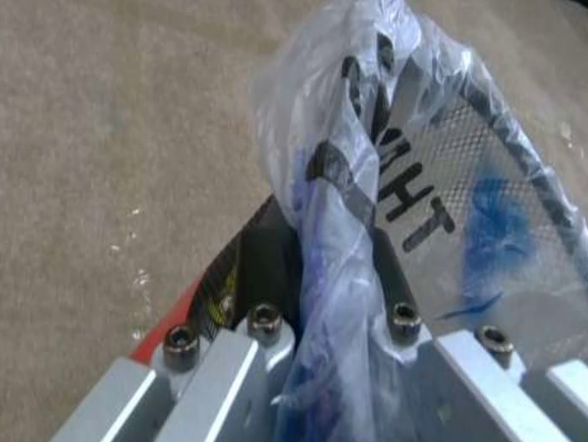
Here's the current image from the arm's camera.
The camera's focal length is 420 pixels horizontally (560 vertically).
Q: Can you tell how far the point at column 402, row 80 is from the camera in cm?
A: 16.0
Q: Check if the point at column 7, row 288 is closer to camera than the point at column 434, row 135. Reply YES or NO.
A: NO
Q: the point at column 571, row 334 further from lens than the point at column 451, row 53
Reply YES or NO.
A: YES
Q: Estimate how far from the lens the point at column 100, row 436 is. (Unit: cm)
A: 6.8
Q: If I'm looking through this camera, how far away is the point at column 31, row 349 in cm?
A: 38.3
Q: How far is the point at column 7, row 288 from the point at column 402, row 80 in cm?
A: 42.0
